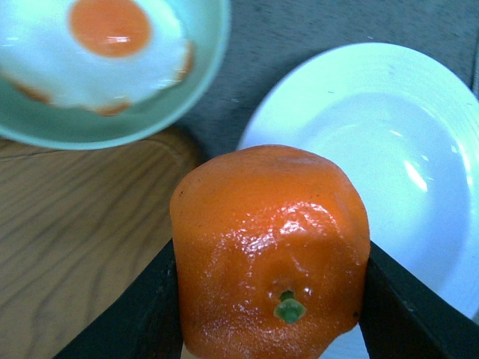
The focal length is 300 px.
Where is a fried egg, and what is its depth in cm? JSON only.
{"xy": [113, 44], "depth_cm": 15.6}
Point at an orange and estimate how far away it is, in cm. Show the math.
Location: (269, 255)
Edge pixels: (176, 263), (368, 244)
Span in the image = sqrt((368 - 176)^2 + (263 - 244)^2) = 193 px
Physical span ≈ 5.2 cm
Distance = focal length * physical span / span in the image = 300 * 5.2 / 193 = 8.1 cm
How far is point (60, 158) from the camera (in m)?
0.16
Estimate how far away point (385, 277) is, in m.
0.07
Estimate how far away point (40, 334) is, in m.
0.16
